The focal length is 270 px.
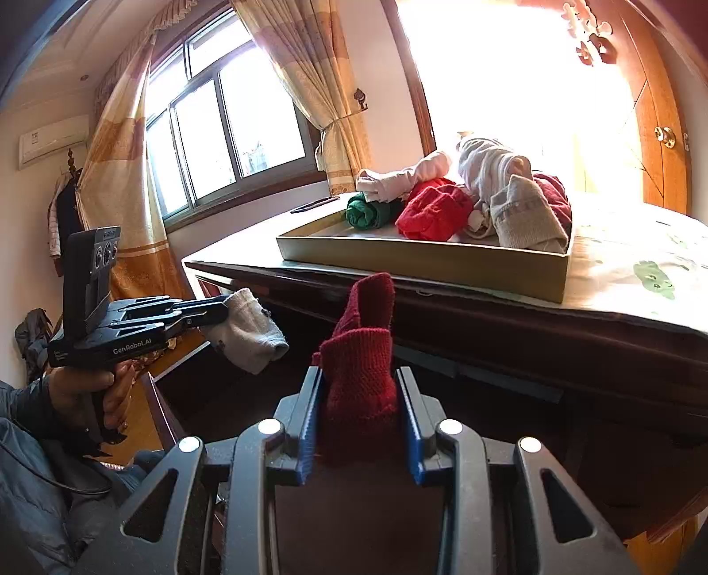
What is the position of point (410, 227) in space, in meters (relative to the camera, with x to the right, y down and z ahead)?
(0.057, -0.081, 0.273)

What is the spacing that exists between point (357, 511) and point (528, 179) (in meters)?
0.323

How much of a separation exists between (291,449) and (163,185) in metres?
2.571

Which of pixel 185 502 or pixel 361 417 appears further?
pixel 361 417

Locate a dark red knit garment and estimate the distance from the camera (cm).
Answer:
(361, 354), 9.2 cm

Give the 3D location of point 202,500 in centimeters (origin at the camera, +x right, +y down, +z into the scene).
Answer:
(-4.0, 5.1, 4.8)

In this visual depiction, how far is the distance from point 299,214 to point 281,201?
87.4 centimetres

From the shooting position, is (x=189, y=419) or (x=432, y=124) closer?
(x=189, y=419)

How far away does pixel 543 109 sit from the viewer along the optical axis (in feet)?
2.838

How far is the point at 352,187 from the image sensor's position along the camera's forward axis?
1.222 metres

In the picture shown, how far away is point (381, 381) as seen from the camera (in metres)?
0.092

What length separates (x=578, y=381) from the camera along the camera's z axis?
0.462ft

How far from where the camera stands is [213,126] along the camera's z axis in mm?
1398

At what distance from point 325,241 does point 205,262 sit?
34.9 centimetres

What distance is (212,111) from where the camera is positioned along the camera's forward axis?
52.53 inches

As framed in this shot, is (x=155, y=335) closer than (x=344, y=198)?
Yes

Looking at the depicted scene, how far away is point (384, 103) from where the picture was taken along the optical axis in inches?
41.49

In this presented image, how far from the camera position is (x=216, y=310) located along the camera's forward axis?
22.6cm
